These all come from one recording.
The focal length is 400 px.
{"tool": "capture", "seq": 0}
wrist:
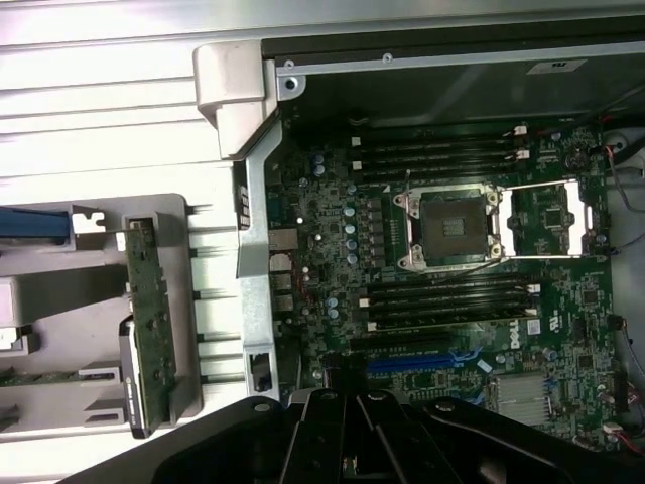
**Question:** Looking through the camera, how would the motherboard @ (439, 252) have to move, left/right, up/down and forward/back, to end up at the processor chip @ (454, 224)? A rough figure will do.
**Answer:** right 13 mm, up 25 mm, forward 0 mm

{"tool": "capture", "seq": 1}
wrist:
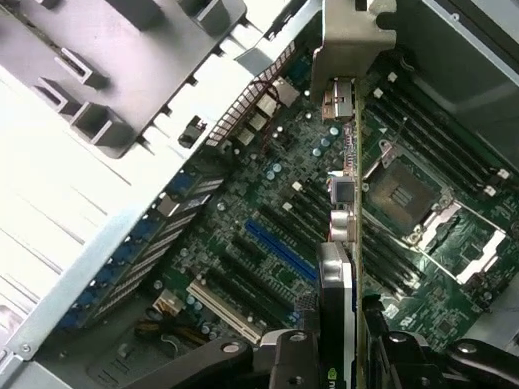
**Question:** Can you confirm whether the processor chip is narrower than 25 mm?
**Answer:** nope

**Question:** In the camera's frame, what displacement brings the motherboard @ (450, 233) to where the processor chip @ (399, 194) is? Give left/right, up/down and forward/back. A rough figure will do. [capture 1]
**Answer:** left 52 mm, up 39 mm, back 4 mm

